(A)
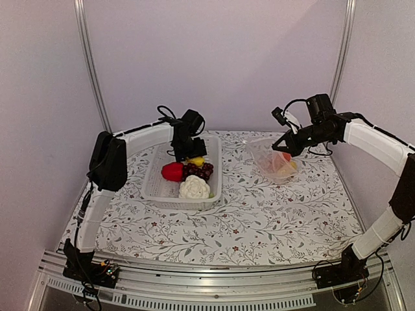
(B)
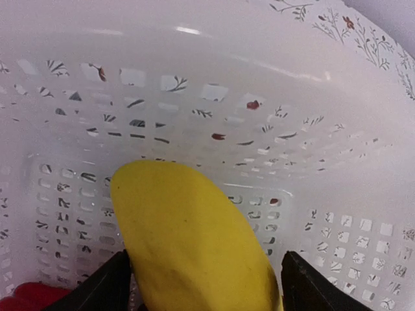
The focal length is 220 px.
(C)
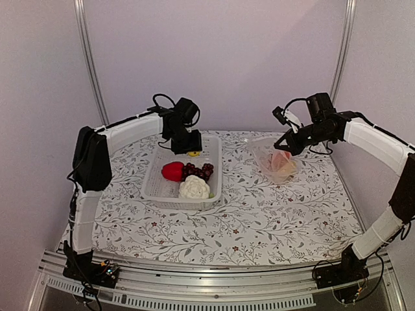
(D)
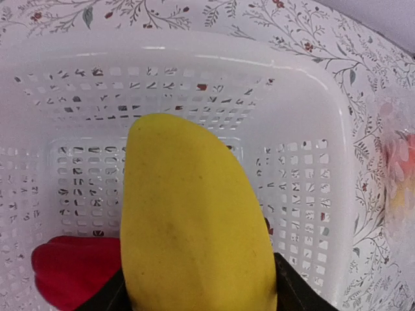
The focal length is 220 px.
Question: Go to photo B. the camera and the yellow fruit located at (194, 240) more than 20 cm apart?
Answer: No.

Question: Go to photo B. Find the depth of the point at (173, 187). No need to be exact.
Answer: I'd estimate 10 cm.

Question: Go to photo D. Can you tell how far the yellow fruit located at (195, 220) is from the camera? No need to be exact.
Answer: I'd estimate 7 cm.

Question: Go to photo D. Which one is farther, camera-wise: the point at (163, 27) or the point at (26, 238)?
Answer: That would be the point at (163, 27).

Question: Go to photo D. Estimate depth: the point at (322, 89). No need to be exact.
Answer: Estimated at 13 cm.

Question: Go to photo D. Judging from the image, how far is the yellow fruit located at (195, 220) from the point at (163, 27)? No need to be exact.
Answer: Approximately 21 cm.

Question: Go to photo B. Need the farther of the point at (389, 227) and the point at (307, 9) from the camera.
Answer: I'd go with the point at (307, 9).

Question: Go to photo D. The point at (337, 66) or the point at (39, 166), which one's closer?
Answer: The point at (39, 166), it seems.

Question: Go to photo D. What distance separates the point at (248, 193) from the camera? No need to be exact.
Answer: That's 9 cm.

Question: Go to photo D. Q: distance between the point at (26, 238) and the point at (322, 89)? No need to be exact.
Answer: Around 25 cm, point to point.

